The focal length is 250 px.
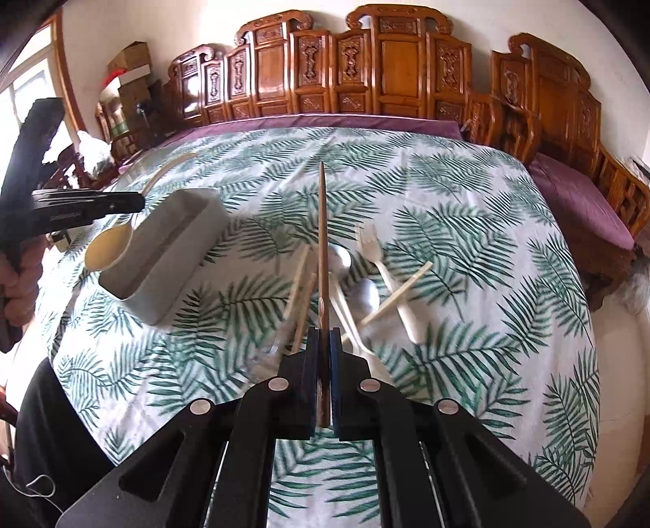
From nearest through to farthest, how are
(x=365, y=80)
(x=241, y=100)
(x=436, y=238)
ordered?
(x=436, y=238)
(x=365, y=80)
(x=241, y=100)

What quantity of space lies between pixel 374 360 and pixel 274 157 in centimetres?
47.4

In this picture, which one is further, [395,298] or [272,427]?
[395,298]

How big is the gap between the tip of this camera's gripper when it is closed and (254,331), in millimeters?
132

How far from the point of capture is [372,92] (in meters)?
0.980

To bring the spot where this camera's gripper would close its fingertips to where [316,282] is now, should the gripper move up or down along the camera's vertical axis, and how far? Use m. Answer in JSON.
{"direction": "up", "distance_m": 0.027}

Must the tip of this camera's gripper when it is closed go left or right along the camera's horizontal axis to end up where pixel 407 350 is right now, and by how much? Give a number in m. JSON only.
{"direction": "right", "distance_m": 0.074}

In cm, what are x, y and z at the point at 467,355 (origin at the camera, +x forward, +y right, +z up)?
(19.7, 13.4, -7.6)

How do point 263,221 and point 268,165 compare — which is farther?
point 268,165

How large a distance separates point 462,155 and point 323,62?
101.6 cm

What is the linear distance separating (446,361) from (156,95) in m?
2.461

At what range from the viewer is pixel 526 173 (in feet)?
1.345

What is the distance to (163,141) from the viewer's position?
1353mm

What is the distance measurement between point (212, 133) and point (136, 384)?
1.419 m

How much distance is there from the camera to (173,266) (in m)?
0.262

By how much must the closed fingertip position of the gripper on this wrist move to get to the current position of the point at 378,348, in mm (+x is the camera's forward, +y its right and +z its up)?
(86, 48, -30)

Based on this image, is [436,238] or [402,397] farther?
[436,238]

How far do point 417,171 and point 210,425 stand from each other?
0.470 m

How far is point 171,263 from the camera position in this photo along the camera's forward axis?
258 mm

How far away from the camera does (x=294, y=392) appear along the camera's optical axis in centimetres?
8.1

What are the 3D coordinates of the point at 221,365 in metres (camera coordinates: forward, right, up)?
(0.217, -0.099, -0.089)

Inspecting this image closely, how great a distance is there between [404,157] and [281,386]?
494mm

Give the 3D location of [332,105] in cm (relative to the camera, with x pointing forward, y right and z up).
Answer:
(109.6, 4.4, 88.1)

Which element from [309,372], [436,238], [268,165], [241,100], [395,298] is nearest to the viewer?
[309,372]

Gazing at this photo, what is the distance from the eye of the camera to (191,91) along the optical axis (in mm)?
1260

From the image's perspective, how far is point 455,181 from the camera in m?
0.382

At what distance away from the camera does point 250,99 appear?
1200 millimetres
